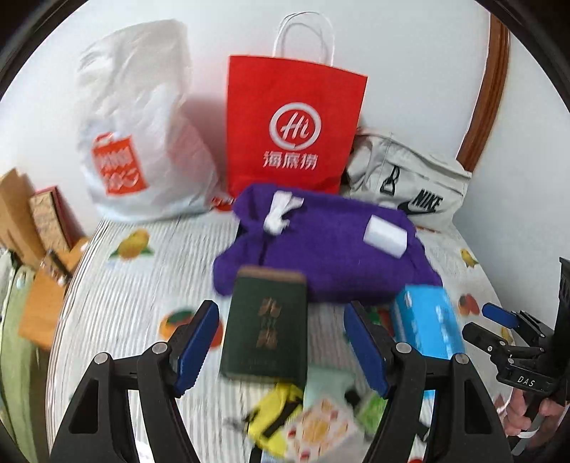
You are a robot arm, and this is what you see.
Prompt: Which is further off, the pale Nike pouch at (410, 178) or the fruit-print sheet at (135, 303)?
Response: The pale Nike pouch

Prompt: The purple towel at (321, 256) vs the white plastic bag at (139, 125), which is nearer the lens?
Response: The white plastic bag

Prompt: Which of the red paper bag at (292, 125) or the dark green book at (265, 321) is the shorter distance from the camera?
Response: The dark green book

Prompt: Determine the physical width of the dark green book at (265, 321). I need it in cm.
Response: About 7.7 cm

